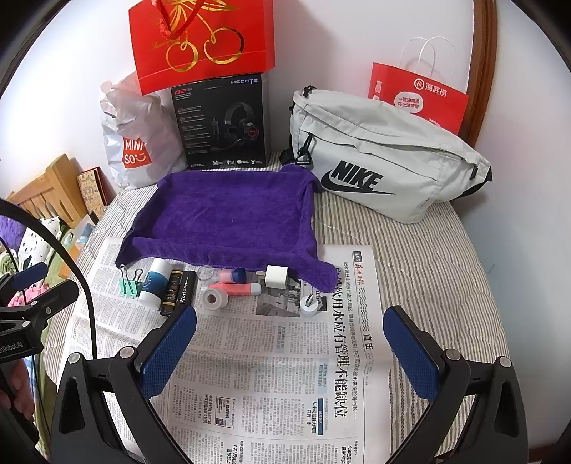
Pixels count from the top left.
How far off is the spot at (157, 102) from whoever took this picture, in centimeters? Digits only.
37.7
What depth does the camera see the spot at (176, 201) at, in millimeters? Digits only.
430
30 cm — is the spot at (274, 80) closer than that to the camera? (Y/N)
N
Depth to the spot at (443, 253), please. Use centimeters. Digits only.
34.8
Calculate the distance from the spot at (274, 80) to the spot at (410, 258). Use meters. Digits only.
0.492
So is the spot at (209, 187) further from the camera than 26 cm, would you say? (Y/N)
Y
